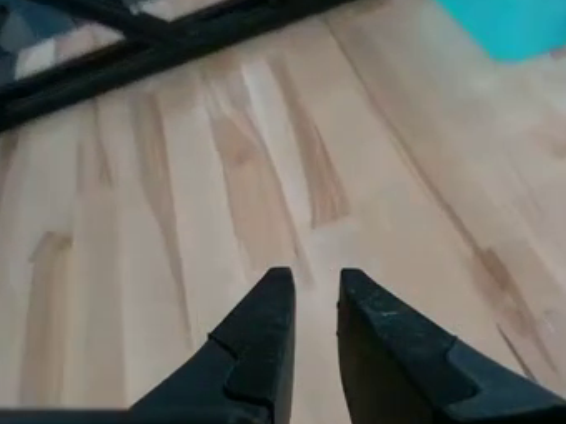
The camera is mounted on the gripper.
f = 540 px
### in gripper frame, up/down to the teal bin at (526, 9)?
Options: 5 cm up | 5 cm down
5 cm up

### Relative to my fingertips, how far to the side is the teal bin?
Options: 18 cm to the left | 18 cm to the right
18 cm to the right

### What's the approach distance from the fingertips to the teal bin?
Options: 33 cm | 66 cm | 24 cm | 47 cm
33 cm

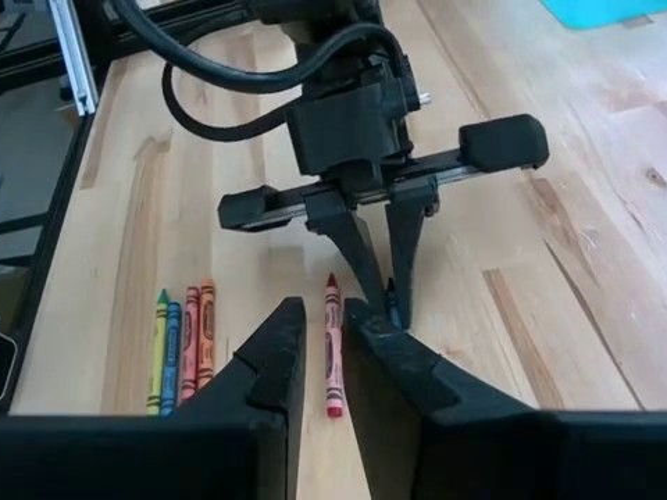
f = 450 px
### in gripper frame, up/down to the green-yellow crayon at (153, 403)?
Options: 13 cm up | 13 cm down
13 cm down

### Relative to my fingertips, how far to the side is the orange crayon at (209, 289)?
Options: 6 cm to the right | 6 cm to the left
6 cm to the left

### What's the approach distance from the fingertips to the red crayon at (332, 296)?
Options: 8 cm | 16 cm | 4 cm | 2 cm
16 cm

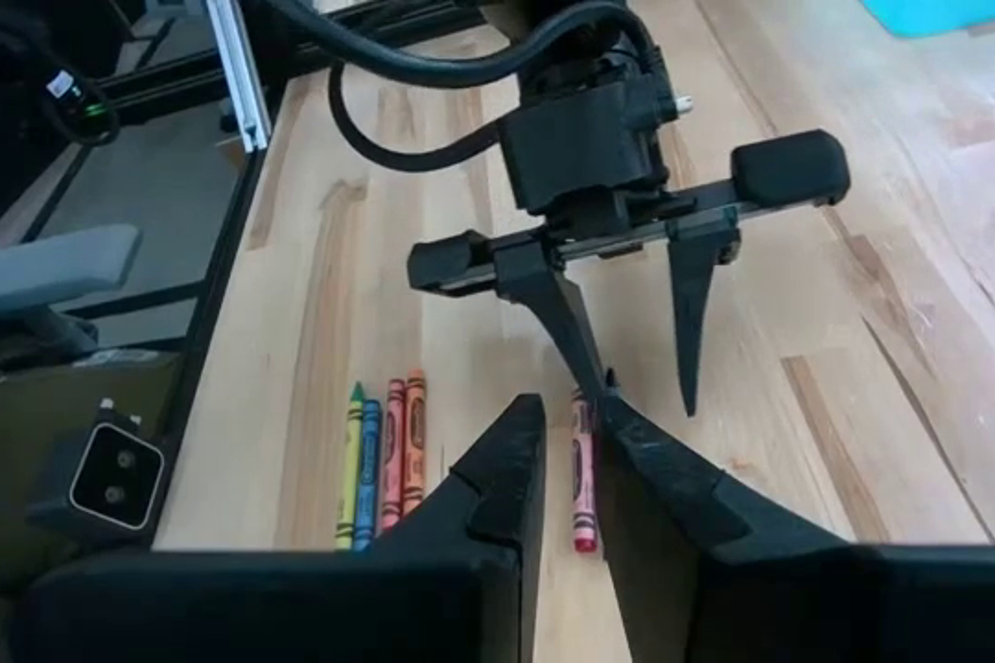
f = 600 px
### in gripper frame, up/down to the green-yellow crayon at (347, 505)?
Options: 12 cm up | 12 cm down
12 cm down

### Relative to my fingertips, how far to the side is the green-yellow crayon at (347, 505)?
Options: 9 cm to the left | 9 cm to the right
9 cm to the left

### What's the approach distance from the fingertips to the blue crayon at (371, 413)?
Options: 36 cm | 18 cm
18 cm

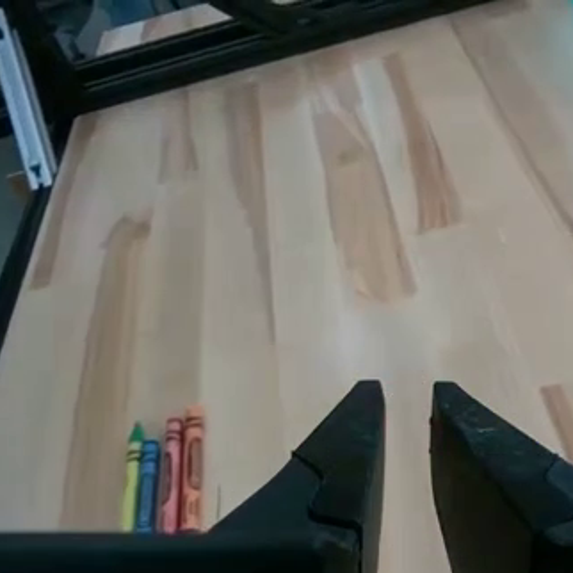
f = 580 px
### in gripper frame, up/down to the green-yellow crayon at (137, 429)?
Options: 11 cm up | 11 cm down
11 cm down

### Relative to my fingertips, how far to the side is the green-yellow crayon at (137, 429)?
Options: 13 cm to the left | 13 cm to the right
13 cm to the left

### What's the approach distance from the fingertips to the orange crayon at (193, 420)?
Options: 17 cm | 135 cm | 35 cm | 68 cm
17 cm

